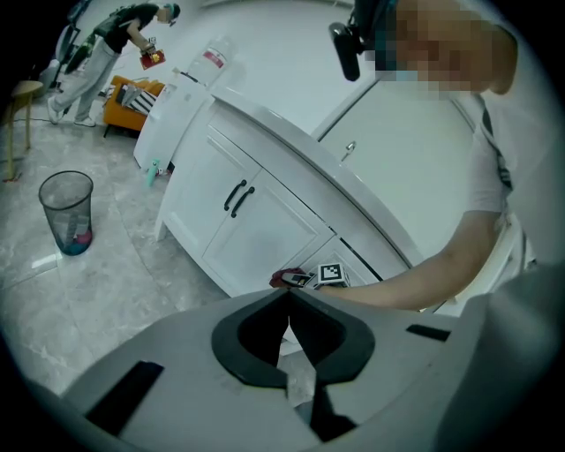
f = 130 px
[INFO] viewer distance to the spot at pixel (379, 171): 31.2 inches
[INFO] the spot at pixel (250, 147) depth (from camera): 14.0 inches
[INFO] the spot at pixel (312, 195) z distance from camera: 13.8 inches
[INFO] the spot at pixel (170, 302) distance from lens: 16.6 inches
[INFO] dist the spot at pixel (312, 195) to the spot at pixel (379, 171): 31.6 inches
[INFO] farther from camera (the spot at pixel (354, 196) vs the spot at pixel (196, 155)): the spot at pixel (196, 155)
